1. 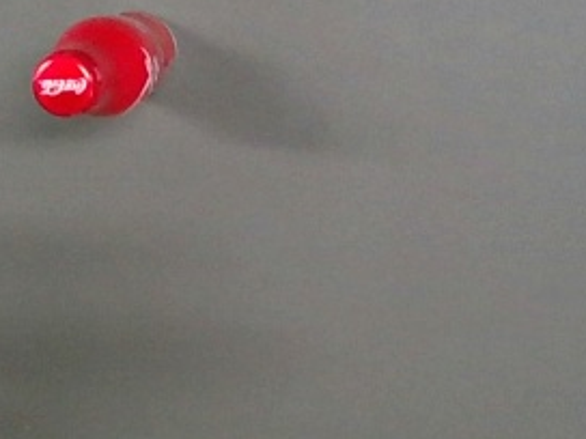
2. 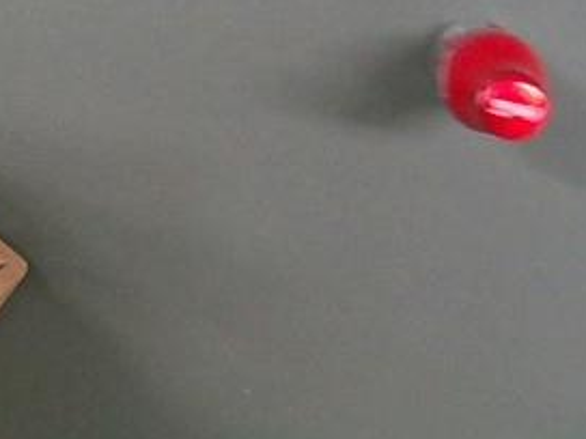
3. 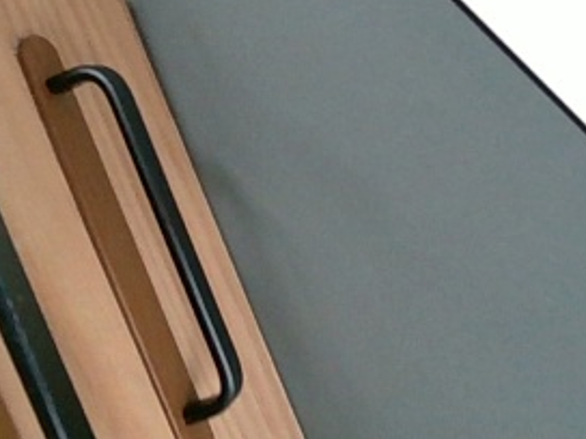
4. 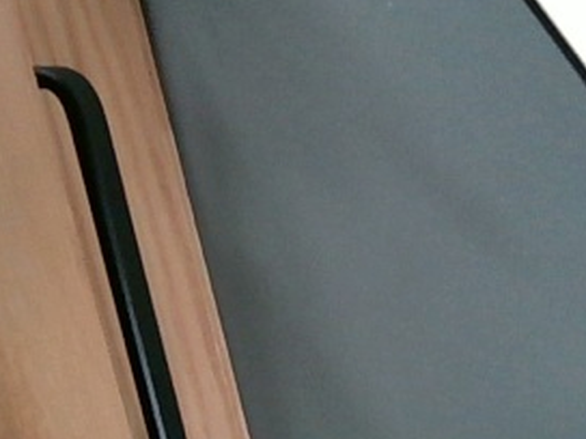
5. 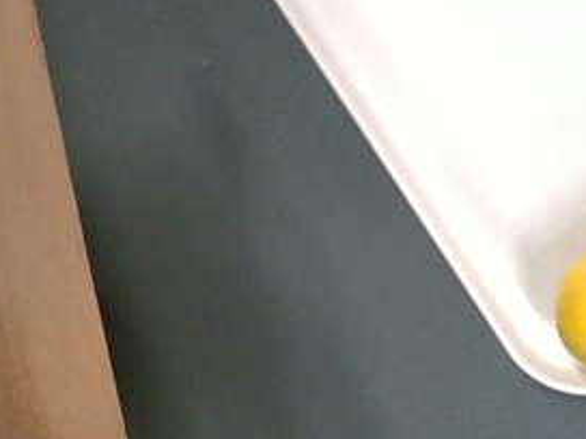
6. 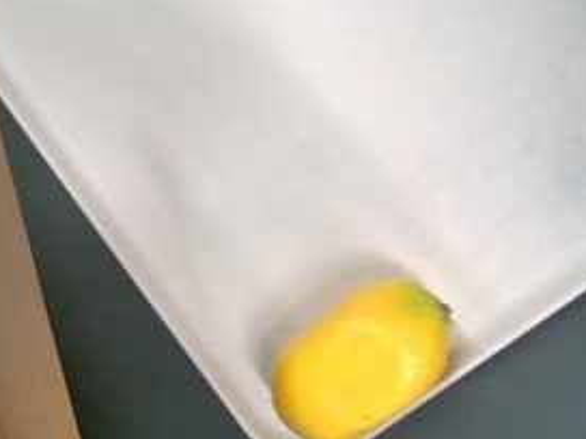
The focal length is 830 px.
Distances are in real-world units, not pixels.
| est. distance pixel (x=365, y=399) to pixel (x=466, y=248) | 8.0 cm |
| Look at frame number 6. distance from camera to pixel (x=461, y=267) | 36.0 cm |
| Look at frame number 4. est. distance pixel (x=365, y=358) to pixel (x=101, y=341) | 18.7 cm |
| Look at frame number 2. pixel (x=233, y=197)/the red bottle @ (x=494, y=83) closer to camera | the red bottle @ (x=494, y=83) |
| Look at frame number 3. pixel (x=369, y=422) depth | 50.4 cm |
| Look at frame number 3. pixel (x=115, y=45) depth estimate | 44.2 cm |
